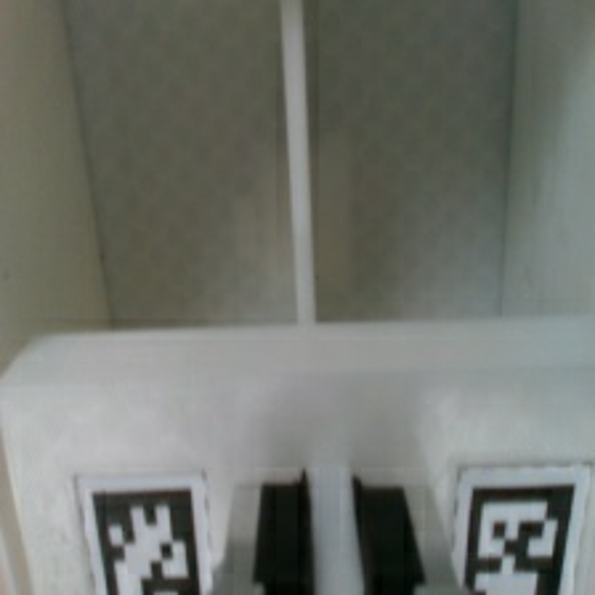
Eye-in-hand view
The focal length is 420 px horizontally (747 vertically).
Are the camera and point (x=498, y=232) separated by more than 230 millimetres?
no
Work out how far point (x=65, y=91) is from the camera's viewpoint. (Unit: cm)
roughly 11.3 centimetres
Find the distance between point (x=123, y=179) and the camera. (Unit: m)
roughly 0.123 metres
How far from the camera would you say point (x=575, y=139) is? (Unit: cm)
roughly 9.2 centimetres
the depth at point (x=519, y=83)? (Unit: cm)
roughly 11.4 centimetres
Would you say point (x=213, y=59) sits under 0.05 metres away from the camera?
no
